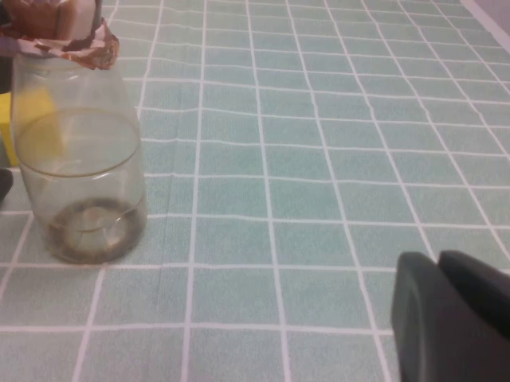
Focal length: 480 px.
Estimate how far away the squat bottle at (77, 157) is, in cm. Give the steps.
Physical span ≈ 6.5 cm
Edge pixels: (19, 162), (142, 153)
Apparent span = √((142 - 19)² + (162 - 153)²) = 123 px
Depth = focal length × physical span / apparent span = 480 × 6.5 / 123 = 25.4 cm
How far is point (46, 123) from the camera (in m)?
0.241
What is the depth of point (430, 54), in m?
0.644
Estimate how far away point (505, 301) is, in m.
0.091
